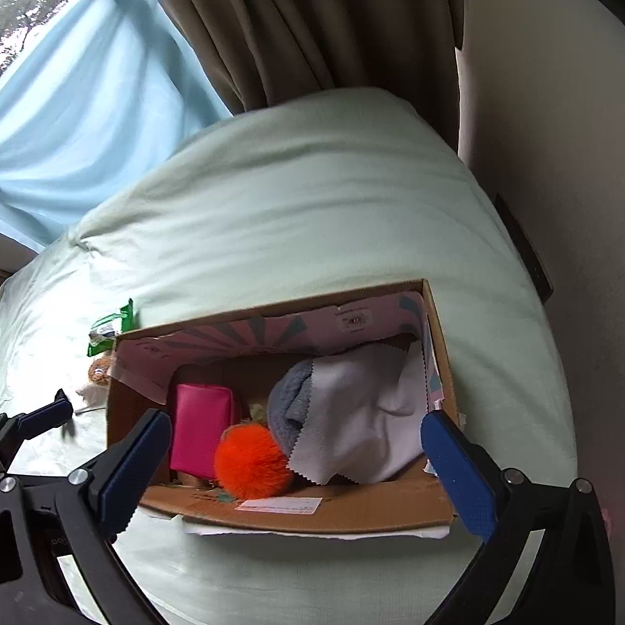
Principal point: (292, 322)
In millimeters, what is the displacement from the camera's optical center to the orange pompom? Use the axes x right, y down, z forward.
[-35, 109, 213]
